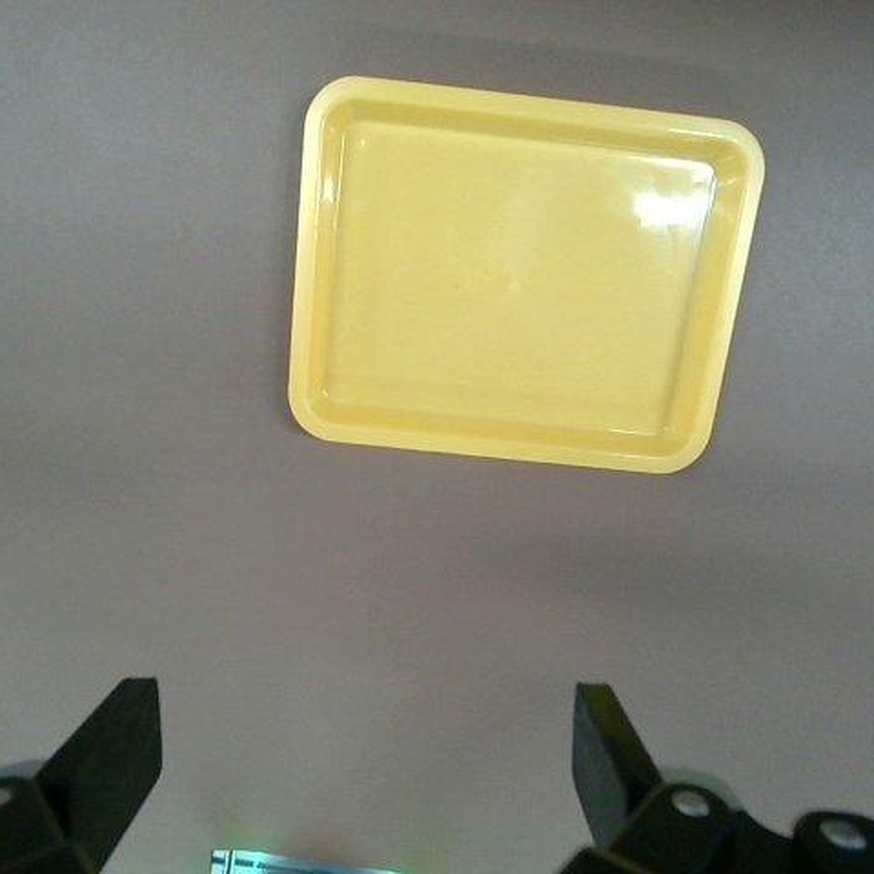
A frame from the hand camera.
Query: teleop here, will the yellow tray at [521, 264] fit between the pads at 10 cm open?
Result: No
